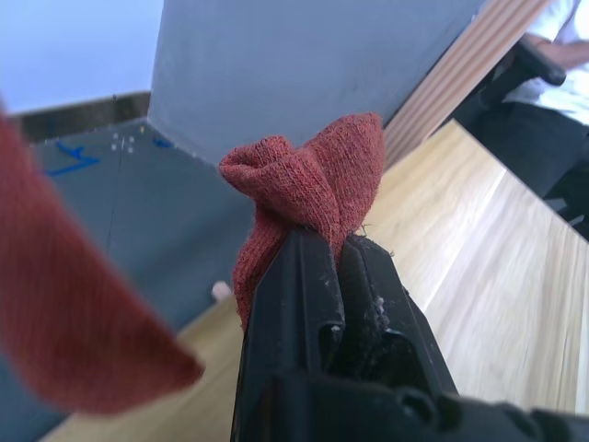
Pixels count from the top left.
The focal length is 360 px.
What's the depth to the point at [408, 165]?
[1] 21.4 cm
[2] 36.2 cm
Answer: 2
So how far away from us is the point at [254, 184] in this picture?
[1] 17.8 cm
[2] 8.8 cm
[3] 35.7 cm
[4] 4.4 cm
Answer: 2
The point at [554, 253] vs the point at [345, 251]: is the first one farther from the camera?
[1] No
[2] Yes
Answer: 2
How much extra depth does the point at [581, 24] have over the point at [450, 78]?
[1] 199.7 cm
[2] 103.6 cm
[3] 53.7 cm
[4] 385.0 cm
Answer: 3
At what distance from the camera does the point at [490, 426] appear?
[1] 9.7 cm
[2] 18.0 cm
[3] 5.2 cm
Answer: 3
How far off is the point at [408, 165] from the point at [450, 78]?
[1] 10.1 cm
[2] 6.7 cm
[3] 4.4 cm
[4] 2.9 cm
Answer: 1
